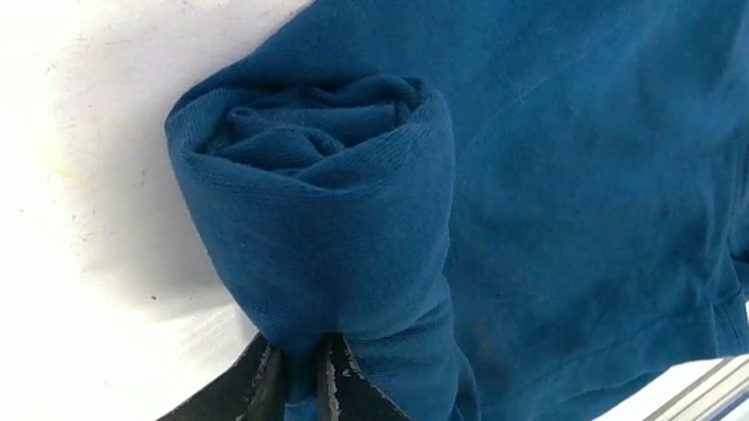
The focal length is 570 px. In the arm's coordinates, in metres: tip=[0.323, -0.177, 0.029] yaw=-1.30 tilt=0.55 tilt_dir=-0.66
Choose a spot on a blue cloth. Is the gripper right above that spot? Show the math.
Blue cloth: at (481, 169)
Spot straight below the gripper: (280, 301)
Gap right in the picture: about 0.064 m
Gap up in the picture: about 0.032 m
Picture right, in the arm's axes = (cos(yaw), sin(yaw)) = (cos(-1.30), sin(-1.30)) = (0.267, -0.964)
Picture up, in the arm's axes = (-sin(yaw), cos(yaw)) = (0.964, 0.267)
Move = gap right * picture right + gap up * picture up = 0.064 * (0.267, -0.964) + 0.032 * (0.964, 0.267) = (0.048, -0.053) m
New position = tip + move = (0.323, -0.177) + (0.048, -0.053) = (0.371, -0.230) m
Distance to move = sqrt(0.048^2 + (-0.053)^2) = 0.072 m
Lined up (within 0.02 m)? 0.072 >= 0.02, so no
